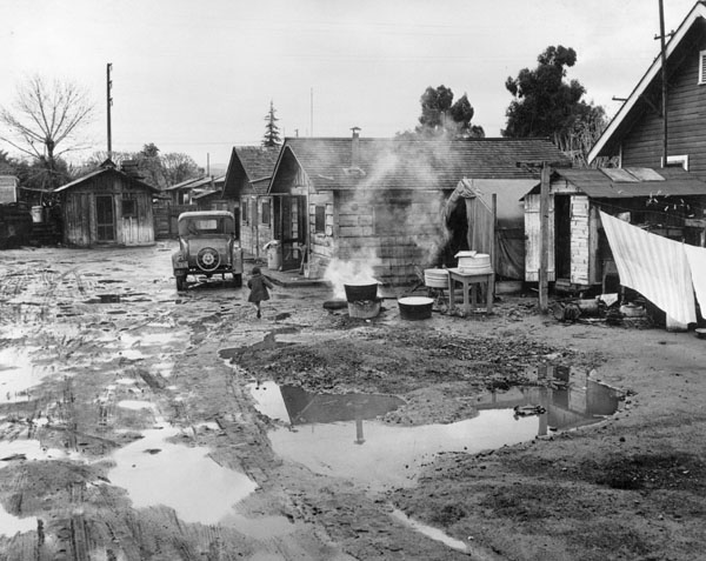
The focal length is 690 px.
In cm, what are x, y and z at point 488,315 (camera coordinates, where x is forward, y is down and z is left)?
(1483, 76, -291)

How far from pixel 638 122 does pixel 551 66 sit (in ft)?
39.0

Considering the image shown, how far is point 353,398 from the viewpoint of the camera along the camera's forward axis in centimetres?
903

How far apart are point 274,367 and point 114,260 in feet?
70.4

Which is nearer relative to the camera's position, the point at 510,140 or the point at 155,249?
the point at 510,140

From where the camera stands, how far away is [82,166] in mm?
72625

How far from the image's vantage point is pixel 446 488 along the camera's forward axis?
5945mm

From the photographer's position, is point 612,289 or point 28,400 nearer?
point 28,400

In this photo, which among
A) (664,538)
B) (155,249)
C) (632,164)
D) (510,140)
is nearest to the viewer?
(664,538)

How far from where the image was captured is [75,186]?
3725cm

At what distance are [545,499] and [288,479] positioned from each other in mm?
2265

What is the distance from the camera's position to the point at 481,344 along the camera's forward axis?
11977 mm

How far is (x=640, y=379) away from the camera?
31.2ft

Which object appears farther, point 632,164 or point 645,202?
point 632,164

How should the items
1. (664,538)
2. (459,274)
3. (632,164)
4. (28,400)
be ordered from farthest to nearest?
(632,164) > (459,274) > (28,400) > (664,538)

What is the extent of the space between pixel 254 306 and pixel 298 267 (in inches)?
308

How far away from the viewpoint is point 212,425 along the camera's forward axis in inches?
312

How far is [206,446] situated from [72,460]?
1.30 meters

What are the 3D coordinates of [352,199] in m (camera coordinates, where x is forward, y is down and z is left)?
(20.36, -2.39, 0.02)

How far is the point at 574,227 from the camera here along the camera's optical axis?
54.4ft

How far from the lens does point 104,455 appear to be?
6957 mm

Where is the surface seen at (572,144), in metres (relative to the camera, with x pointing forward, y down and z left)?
(36.66, -7.22, -11.61)

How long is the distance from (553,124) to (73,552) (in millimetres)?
30939
